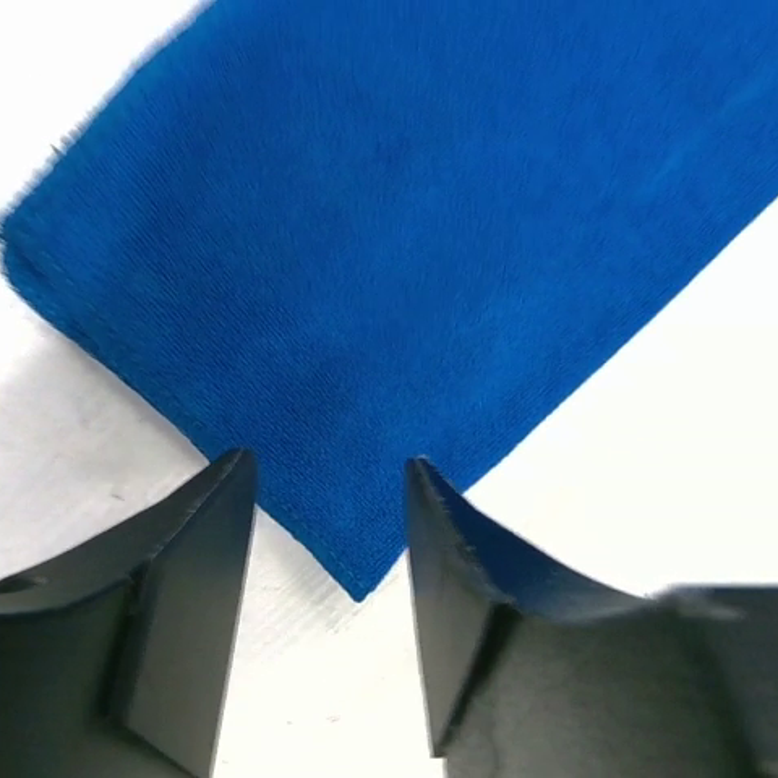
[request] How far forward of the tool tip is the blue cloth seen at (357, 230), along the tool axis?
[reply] 6.4 centimeters more.
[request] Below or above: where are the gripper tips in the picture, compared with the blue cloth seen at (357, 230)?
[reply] The gripper tips appear below the blue cloth seen at (357, 230) in the picture.
